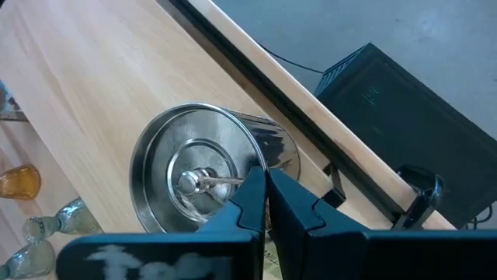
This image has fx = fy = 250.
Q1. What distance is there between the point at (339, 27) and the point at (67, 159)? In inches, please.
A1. Straight line: 45.5in.

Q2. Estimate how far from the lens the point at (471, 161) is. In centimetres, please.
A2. About 56.5cm from the camera.

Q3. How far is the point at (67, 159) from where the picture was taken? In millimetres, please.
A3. Maybe 245mm.

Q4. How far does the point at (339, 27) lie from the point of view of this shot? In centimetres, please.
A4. I'd estimate 110.1cm.

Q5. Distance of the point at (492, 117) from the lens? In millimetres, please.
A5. It's roughly 954mm from the lens.

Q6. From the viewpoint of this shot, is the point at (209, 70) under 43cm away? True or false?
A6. true

